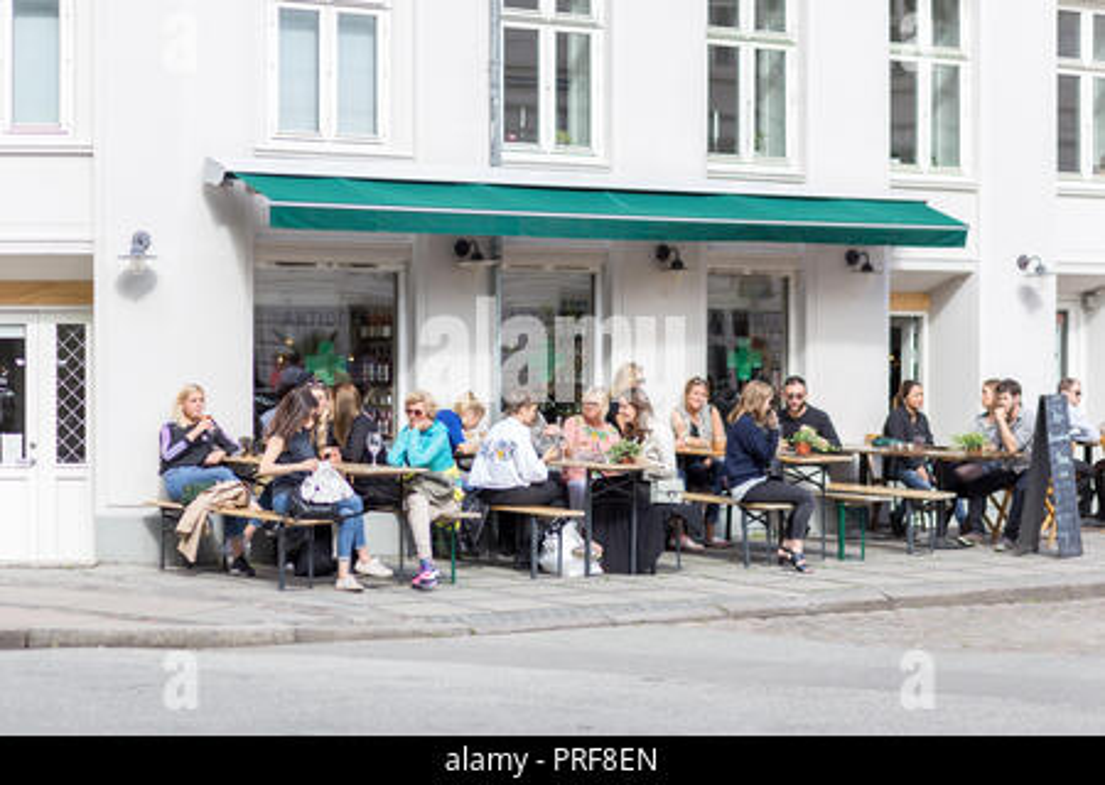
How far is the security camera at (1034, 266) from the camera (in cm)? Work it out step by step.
Opposite edges: (1015, 264), (1048, 268)
Physical span ~ 35.7 cm
Span in pixels = sqrt((1048 - 1015)**2 + (268 - 264)**2) = 33 px
Focal length ~ 1700 px
Depth = focal length * physical span / span in pixels = 1700 * 35.7 / 33 = 1839.1 cm
